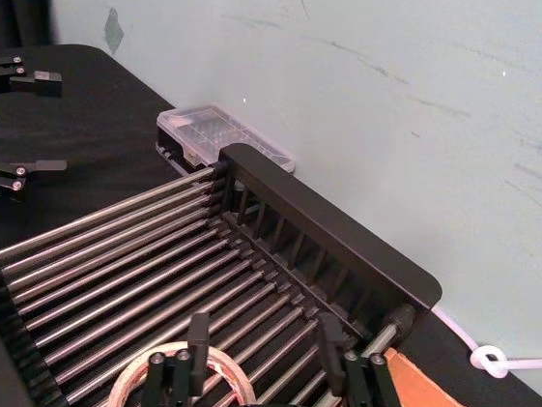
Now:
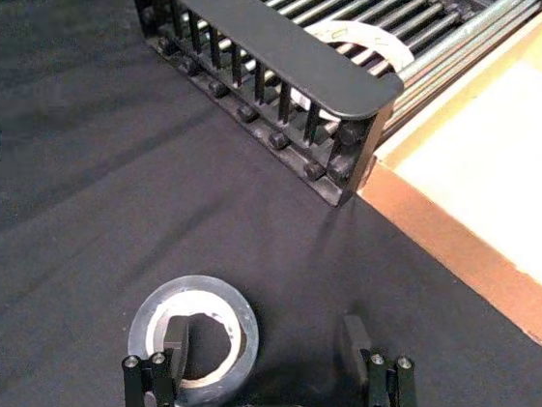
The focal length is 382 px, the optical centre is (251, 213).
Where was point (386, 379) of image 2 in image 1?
on the gripper
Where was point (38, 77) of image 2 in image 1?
out of view
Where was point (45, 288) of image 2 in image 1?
out of view
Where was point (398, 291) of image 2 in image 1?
out of view
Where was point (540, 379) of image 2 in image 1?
out of view
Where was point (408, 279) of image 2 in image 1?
out of view
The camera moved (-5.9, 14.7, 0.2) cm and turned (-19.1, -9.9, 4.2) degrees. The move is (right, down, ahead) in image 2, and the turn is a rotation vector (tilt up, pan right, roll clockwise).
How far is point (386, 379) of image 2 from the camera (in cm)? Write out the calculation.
Match in image 1: it moves with the camera, so can't triangulate
Depth by eye: about 15.1 cm
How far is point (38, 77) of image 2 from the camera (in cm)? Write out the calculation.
Match in image 1: out of view, so can't triangulate
Depth by eye: about 29.0 cm
